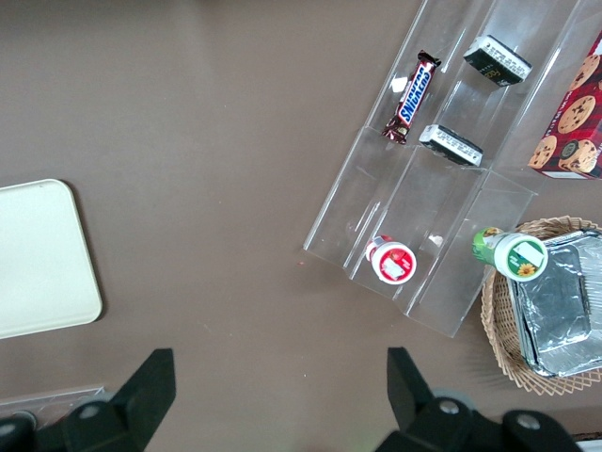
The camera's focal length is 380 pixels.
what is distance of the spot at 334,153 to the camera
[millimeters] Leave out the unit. 605
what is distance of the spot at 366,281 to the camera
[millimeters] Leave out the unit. 561
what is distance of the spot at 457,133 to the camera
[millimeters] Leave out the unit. 550
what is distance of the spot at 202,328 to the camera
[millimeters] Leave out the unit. 641
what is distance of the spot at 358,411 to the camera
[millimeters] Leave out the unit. 673
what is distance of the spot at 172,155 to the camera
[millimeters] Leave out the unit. 596
